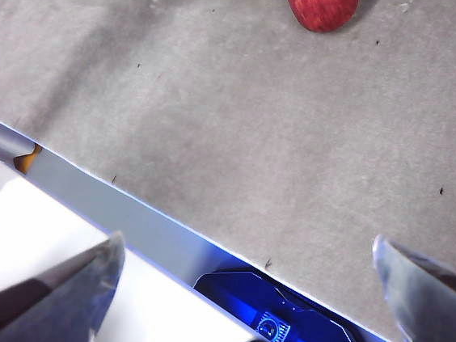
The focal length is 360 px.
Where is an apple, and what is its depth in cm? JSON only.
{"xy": [322, 6], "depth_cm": 35.5}
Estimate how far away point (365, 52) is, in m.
0.38
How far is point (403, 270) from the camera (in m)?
0.11
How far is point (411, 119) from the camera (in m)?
0.34
